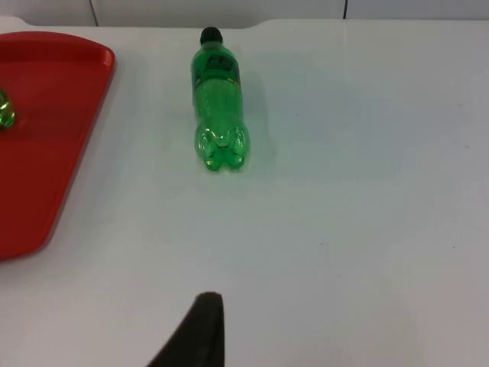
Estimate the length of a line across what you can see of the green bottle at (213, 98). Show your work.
True size ≈ 5.7 cm
Edges: (193, 99), (241, 97)
Size in pixels = √((241 − 193)² + (99 − 97)²) = 48 px
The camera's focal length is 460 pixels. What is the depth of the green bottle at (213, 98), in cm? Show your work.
Depth = focal length × true size / size in pixels = 460 × 5.7 / 48 = 54.6 cm
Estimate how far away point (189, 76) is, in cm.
64.4
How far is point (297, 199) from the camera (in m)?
0.50
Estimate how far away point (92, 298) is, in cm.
43.1
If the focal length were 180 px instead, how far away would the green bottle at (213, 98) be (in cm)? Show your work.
Depth = focal length × true size / size in pixels = 180 × 5.7 / 48 = 21.4 cm
